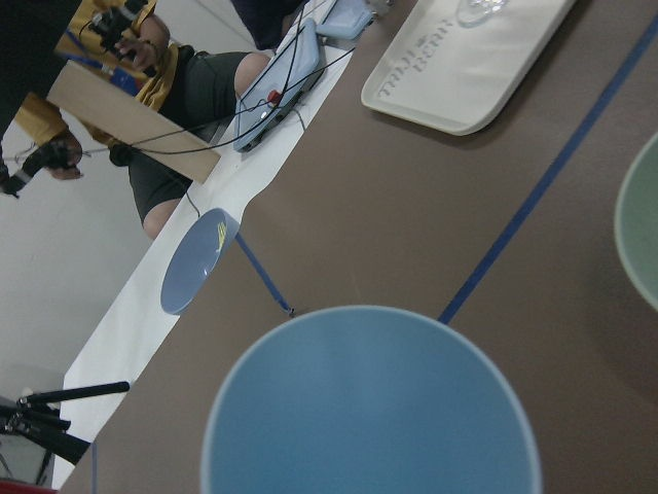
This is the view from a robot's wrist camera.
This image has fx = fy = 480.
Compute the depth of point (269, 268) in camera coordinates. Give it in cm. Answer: Close to 57.8 cm.
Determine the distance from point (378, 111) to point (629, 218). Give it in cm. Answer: Roughly 36.0 cm in a straight line.
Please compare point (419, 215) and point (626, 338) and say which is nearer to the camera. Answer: Going with point (626, 338).
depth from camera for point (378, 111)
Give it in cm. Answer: 54.9 cm.
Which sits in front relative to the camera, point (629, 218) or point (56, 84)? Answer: Point (629, 218) is closer to the camera.
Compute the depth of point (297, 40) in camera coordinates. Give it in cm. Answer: The camera is 108.1 cm from point (297, 40).
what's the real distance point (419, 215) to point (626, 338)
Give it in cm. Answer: They're about 19.9 cm apart.
